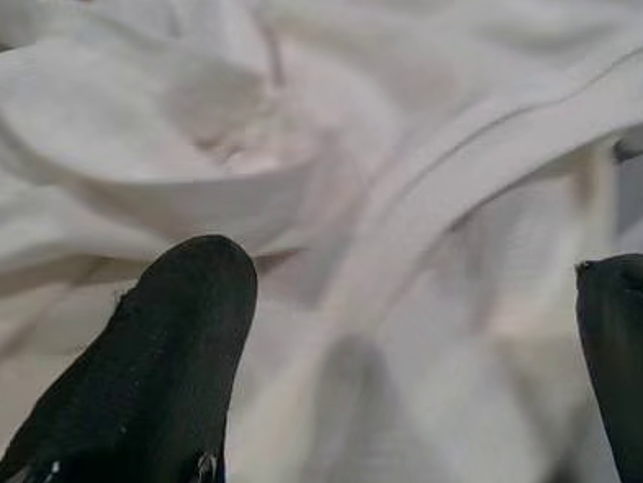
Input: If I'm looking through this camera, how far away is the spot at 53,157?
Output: about 153 mm
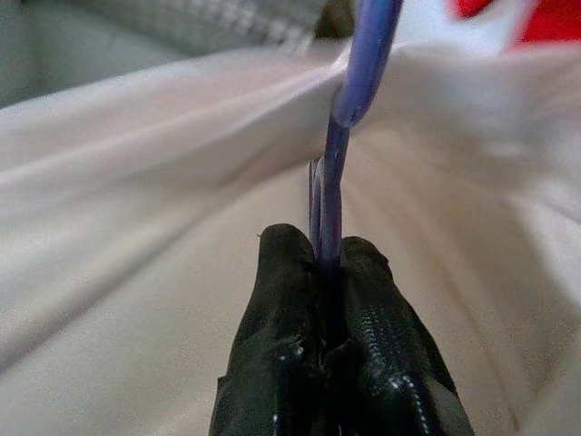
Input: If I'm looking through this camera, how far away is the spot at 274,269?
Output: about 73 mm
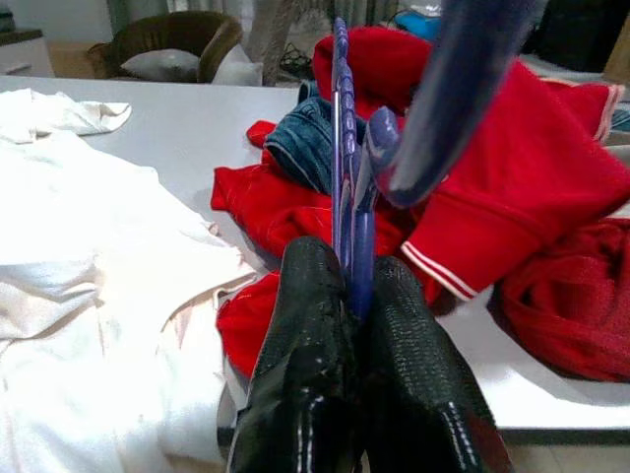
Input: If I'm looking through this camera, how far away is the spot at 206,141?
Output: about 500 mm
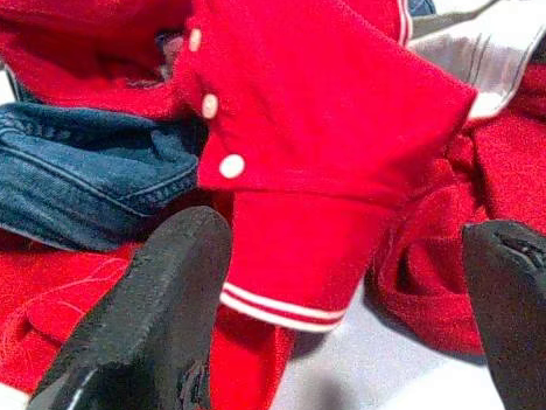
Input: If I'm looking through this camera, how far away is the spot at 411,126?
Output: about 179 mm
